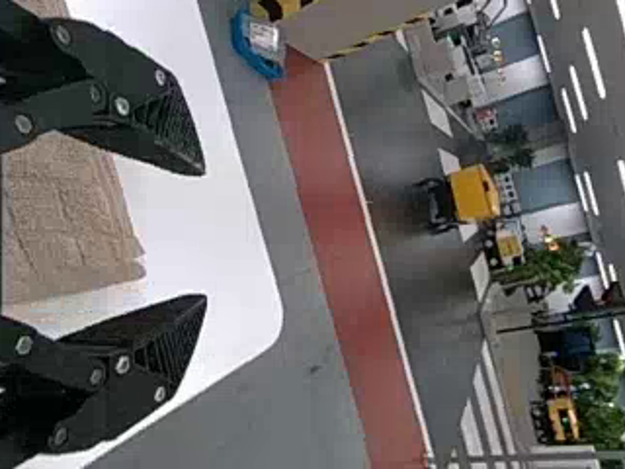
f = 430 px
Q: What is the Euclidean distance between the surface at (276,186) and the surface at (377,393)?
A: roughly 1.34m
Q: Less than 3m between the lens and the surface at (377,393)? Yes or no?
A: yes
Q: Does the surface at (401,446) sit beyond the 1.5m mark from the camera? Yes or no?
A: yes
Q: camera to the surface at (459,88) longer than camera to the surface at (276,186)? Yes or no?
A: yes
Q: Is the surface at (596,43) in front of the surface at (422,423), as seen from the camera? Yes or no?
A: no
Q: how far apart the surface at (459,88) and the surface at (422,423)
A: roughly 6.58m
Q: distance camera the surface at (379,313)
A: roughly 2.76m
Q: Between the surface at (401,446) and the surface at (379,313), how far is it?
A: roughly 0.82m
